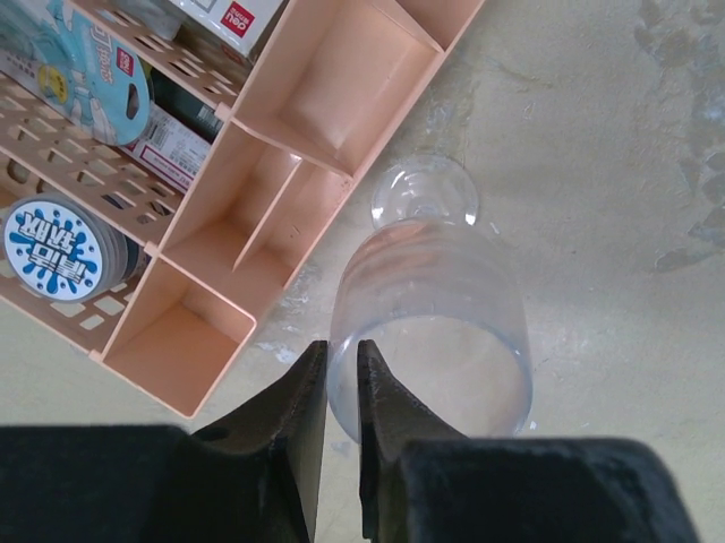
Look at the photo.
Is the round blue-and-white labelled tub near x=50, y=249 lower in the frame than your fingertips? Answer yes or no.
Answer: No
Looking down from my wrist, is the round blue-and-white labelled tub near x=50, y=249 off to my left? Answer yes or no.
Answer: Yes
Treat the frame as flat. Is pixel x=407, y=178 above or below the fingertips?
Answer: Above
